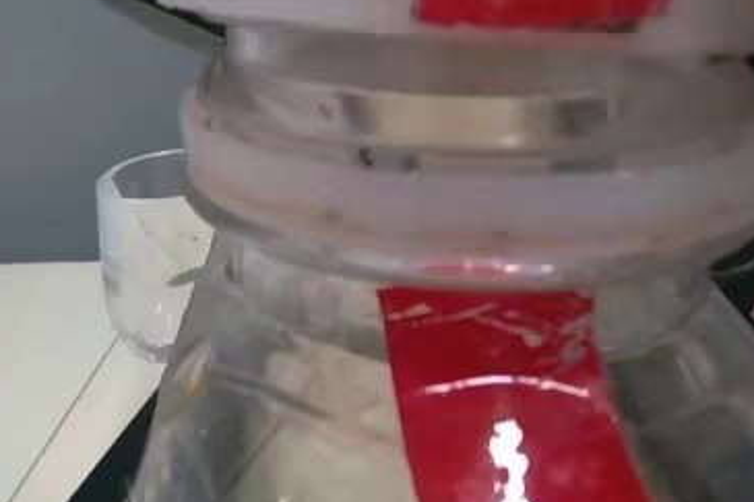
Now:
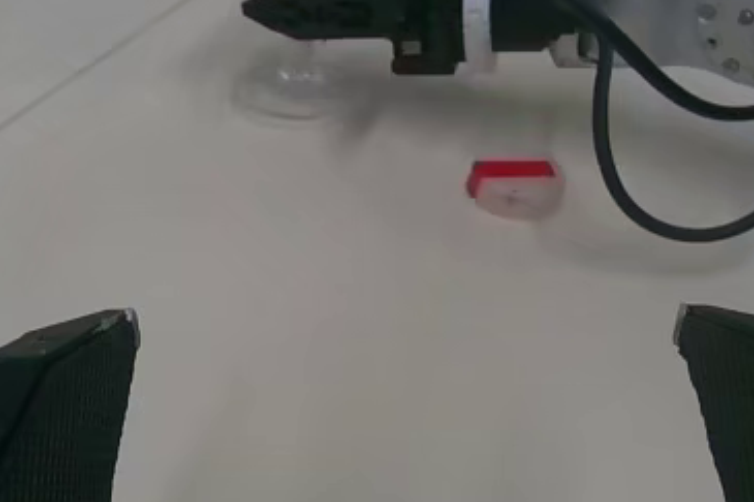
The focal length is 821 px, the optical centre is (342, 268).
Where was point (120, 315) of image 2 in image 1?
on the gripper
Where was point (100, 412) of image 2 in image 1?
on the gripper
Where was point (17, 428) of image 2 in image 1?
on the gripper
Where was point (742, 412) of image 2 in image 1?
on the gripper
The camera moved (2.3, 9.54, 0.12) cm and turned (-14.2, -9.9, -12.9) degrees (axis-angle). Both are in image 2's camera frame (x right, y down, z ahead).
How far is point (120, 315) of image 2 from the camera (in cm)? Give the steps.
In image 1: it moves with the camera, so can't triangulate
Depth ≈ 10.1 cm
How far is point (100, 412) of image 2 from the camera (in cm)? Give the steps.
In image 1: it moves with the camera, so can't triangulate
Depth ≈ 8.9 cm
